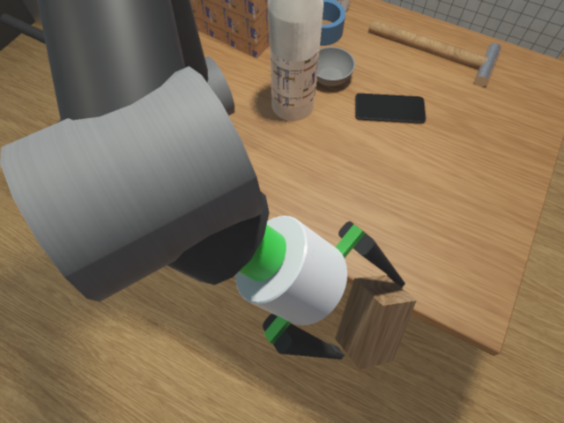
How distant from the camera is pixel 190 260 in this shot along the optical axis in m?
0.250

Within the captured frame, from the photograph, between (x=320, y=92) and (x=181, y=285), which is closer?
(x=320, y=92)

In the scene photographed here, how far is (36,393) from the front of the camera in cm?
126.3

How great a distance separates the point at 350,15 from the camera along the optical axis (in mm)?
996

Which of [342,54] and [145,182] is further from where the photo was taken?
[342,54]

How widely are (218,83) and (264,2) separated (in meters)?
0.308

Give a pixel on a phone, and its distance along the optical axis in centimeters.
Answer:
(389, 108), 85.3 centimeters

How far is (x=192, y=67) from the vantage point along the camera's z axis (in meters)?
0.596

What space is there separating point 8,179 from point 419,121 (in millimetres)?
777

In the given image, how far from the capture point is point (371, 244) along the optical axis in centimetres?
33.9

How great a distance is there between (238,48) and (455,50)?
1.553ft

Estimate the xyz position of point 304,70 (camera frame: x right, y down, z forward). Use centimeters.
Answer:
(3.9, -24.7, 73.5)

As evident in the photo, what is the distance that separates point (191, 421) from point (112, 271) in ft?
3.867

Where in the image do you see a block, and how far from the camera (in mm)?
(374, 320), 386 mm

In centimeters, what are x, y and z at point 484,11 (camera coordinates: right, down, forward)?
(60.3, -59.8, 125.2)

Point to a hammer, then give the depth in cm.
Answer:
(443, 49), 91.2 cm

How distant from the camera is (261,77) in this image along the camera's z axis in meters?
0.907

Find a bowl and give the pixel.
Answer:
(334,66)

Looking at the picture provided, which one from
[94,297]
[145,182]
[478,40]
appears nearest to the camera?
[145,182]

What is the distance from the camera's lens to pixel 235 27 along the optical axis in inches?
35.18

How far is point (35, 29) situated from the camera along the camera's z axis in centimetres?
81.7
